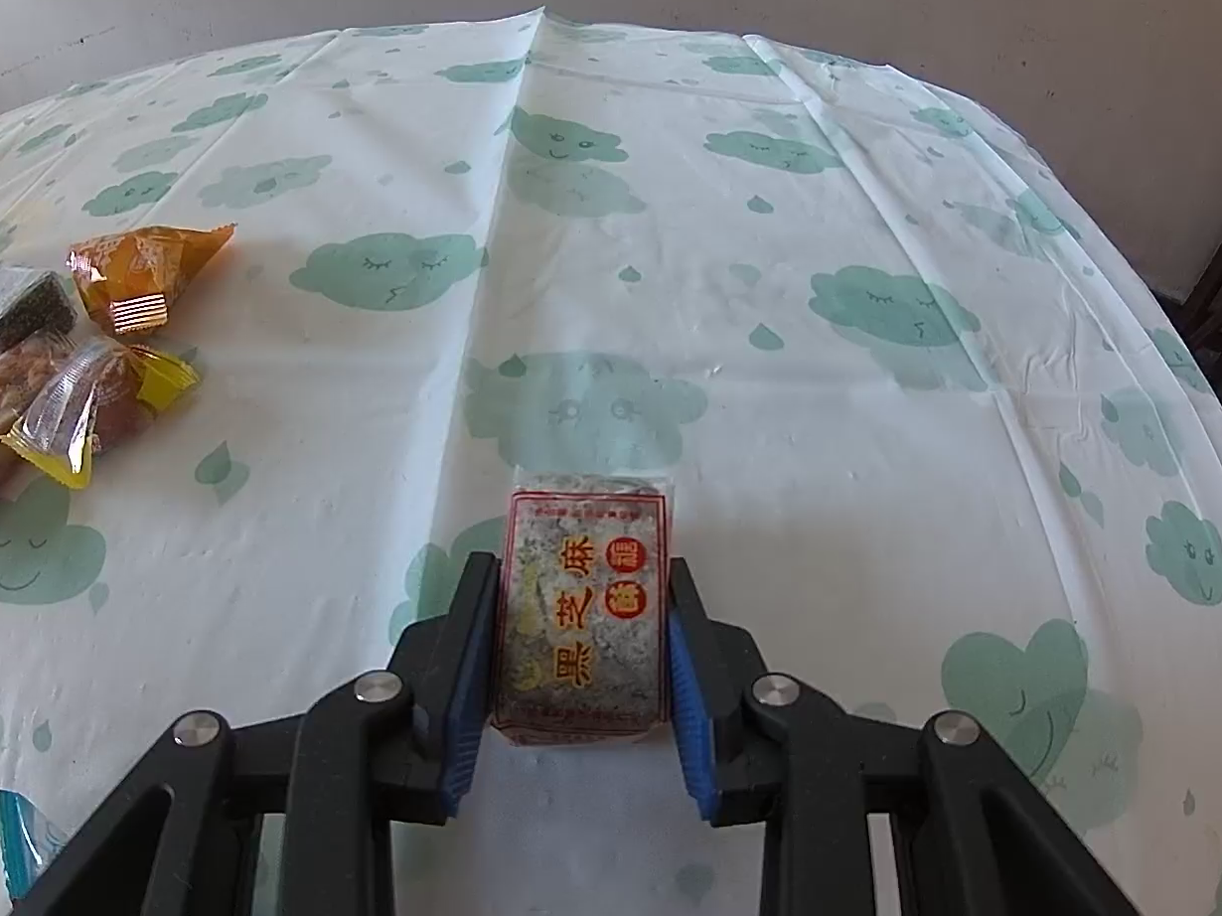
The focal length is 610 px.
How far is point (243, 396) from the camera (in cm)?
16.2
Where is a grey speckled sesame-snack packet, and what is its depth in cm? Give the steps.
Position in the image: (581, 632)
Opposite edges: (501, 608), (665, 611)
Apparent span = sqrt((665 - 501)^2 + (611 - 608)^2) = 164 px
Actual span: about 2.9 cm
Distance from the camera = focal length * actual span / apparent span = 610 * 2.9 / 164 = 10.8 cm
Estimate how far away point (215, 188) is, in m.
0.24
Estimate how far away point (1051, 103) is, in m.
0.91
